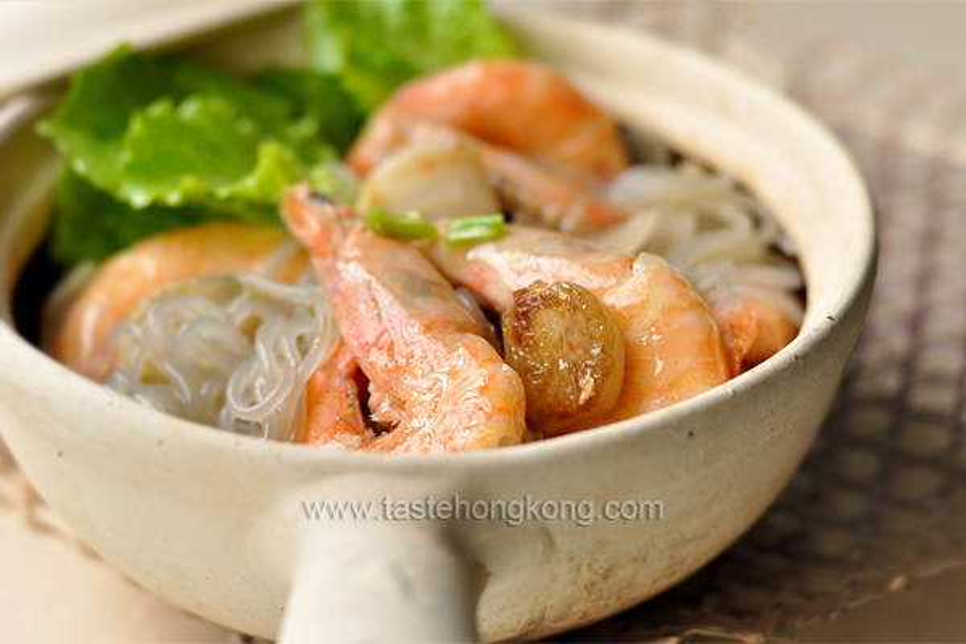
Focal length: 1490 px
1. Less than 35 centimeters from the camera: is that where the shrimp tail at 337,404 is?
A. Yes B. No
A
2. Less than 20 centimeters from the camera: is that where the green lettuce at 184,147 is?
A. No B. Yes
A
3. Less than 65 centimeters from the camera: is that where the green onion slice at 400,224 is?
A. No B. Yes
B
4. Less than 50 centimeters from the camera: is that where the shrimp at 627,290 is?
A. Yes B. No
A
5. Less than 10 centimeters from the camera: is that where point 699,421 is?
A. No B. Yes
A
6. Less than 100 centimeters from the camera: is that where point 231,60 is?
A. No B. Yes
B
